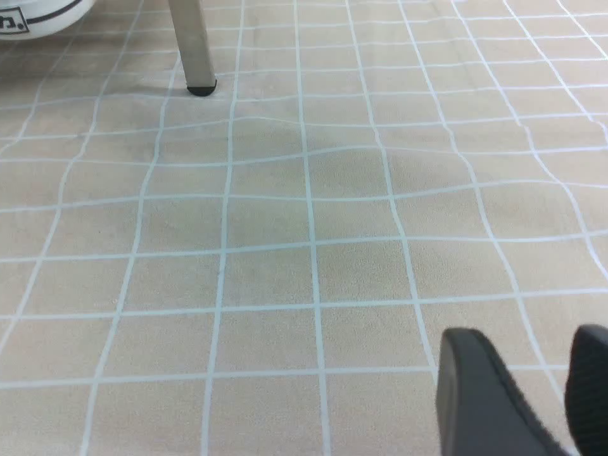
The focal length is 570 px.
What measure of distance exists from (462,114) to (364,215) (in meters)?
0.121

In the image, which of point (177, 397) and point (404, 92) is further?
point (404, 92)

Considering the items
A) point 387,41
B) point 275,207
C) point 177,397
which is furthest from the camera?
point 387,41

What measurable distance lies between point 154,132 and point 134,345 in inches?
6.88

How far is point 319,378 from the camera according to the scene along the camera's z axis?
0.251 m

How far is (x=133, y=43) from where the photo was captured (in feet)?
1.588

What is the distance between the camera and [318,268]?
0.976ft

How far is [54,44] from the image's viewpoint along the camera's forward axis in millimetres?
489

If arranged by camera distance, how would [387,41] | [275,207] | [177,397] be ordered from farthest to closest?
[387,41] > [275,207] > [177,397]

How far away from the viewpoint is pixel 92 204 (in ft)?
1.113

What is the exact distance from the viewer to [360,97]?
41.3 cm

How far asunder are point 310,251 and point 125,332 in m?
0.102

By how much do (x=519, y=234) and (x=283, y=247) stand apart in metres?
0.126

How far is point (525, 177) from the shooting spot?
0.343m

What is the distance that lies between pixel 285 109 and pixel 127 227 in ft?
0.479

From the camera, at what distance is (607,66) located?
42.8cm

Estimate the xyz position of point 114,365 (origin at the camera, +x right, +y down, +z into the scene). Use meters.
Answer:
(-0.086, 0.063, 0.259)

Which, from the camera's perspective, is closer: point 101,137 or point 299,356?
point 299,356

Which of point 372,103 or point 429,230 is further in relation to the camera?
point 372,103

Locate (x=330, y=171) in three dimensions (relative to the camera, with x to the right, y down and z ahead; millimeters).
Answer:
(16, -35, 354)

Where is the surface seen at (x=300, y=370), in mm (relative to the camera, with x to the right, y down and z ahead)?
(-2, 63, 254)

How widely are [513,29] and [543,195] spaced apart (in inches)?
8.10

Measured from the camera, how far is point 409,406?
24.1 centimetres
